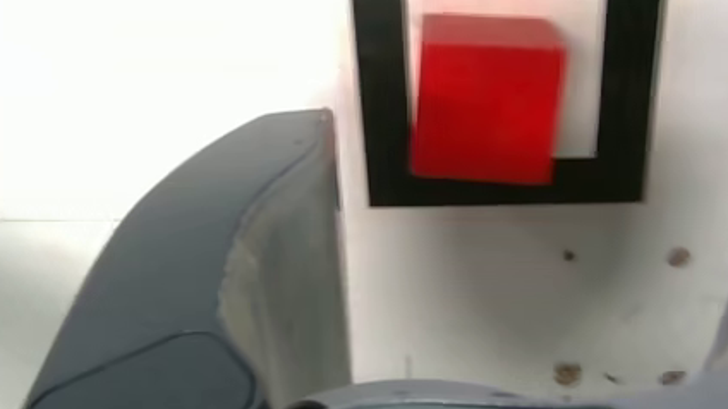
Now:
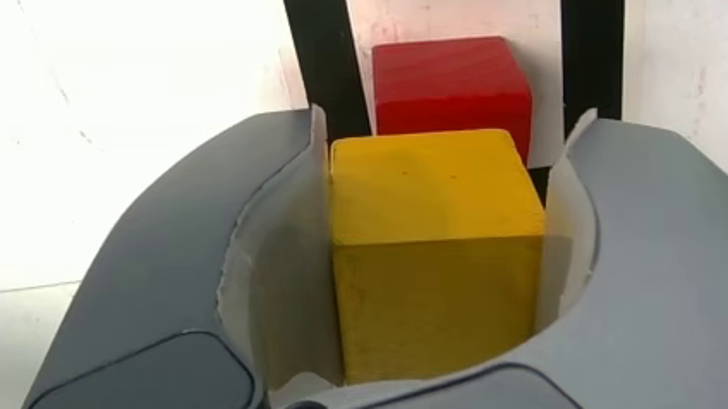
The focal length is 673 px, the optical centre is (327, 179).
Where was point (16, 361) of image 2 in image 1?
[38, 298]
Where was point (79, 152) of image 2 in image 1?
[136, 86]
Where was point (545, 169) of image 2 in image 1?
[574, 160]
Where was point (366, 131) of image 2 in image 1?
[407, 99]
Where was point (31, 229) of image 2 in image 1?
[78, 159]
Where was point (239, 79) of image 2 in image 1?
[295, 32]
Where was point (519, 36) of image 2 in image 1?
[563, 20]
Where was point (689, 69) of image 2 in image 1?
[724, 74]
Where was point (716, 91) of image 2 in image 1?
out of view
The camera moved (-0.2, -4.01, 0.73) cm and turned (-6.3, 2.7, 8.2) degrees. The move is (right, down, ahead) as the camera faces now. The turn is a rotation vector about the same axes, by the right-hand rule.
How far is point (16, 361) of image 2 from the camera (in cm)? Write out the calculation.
Match in image 1: (38, 298)
Lens distortion: small
Without the rotation = (38, 298) rotated by (6.3, -2.7, -8.2) degrees = (20, 267)
Disparity in y = 267 − 361 = -94 px
Pixels from centre = 267 − 179 = 88 px
Depth = (focal length × move down − pixels from centre × move ahead) ÷ disparity = (673 × (-4.01) − 88 × 0.73) ÷ (-94) = (-2698.73 − 64.24) ÷ (-94) = -2762.97 ÷ (-94) = 29.4 cm
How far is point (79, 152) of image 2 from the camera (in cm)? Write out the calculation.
Match in image 1: (136, 86)
Lens distortion: small
Without the rotation = (136, 86) rotated by (6.3, -2.7, -8.2) degrees = (80, 39)
Disparity in y = 39 − 152 = -113 px
Pixels from centre = 39 − 179 = -140 px
Depth = (focal length × move down − pixels from centre × move ahead) ÷ disparity = (673 × (-4.01) − (-140) × 0.73) ÷ (-113) = (-2698.73 − (-102.2)) ÷ (-113) = -2596.53 ÷ (-113) = 23.0 cm
